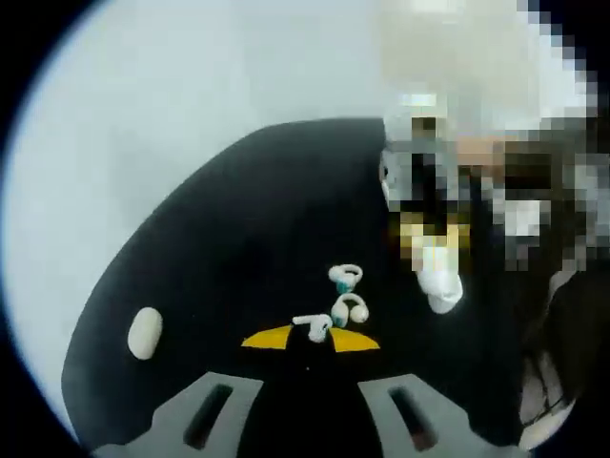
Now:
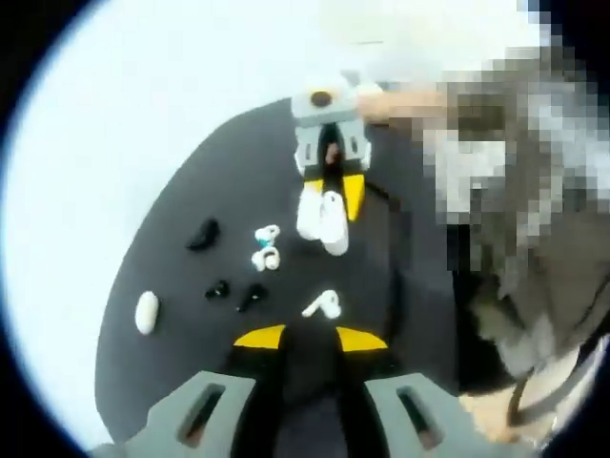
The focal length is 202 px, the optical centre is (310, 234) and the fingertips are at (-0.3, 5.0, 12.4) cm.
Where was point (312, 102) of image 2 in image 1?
[411, 127]
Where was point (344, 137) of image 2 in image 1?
[447, 174]
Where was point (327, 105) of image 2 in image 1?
[430, 133]
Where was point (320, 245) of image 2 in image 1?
[425, 301]
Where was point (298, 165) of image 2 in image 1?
[387, 196]
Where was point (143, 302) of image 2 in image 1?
[141, 320]
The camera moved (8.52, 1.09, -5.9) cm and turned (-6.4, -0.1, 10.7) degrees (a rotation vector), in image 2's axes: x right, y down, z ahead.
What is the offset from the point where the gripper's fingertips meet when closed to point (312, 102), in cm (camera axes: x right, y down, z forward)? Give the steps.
Same point in image 1: (411, 127)
Lens distortion: too large to triangulate
Estimated depth ≈ 19.8 cm
Right of the camera ≈ 0.2 cm
Down from the camera ≈ -15.3 cm
Offset = (right, down, depth) - fingertips = (0.2, -15.3, 19.8) - (-0.3, 5.0, 12.4) = (0.5, -20.3, 7.4) cm
Between the fingers? no
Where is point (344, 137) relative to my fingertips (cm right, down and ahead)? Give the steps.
Same point in image 1: (447, 174)
Lens distortion: too large to triangulate
Estimated depth ≈ 21.0 cm
Right of the camera ≈ 3.9 cm
Down from the camera ≈ -11.1 cm
Offset = (right, down, depth) - fingertips = (3.9, -11.1, 21.0) - (-0.3, 5.0, 12.4) = (4.2, -16.1, 8.6) cm
Between the fingers? no
